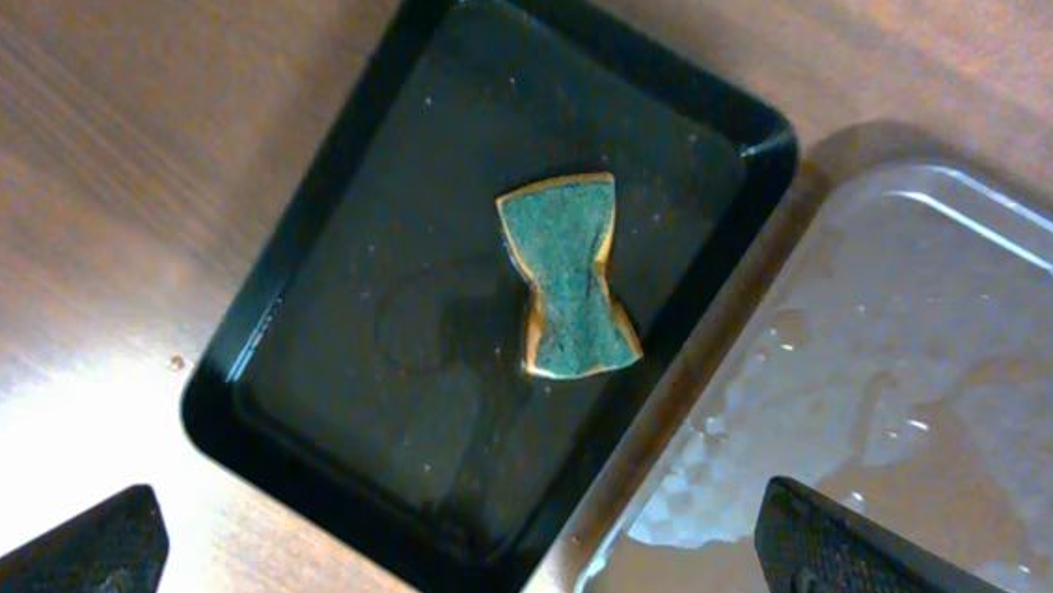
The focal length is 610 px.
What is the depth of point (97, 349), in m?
0.34
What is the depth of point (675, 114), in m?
0.30
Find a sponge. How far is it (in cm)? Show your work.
Position in the image: (558, 215)
Opposite edges: (553, 180), (586, 375)
Size in the image = √((586 − 553)² + (375 − 180)²) = 198 px
True size ≈ 9.2 cm
Distance from the camera = focal length × true size / size in the image = 610 × 9.2 / 198 = 28.3 cm
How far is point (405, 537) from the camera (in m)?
0.32
